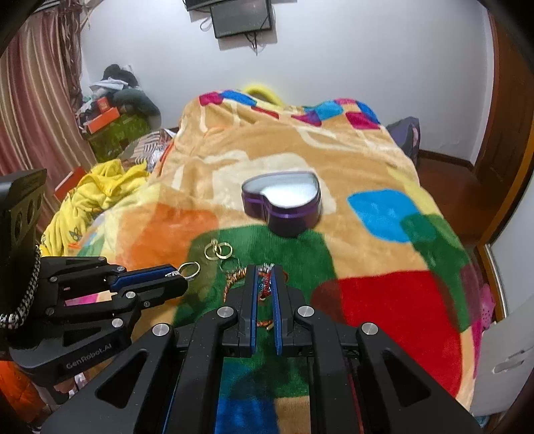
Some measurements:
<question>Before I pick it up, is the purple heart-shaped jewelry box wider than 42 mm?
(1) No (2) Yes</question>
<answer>2</answer>
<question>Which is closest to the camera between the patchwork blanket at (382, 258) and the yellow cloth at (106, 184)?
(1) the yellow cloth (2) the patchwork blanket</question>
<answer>2</answer>
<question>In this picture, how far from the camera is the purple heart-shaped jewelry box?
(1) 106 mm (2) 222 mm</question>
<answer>2</answer>
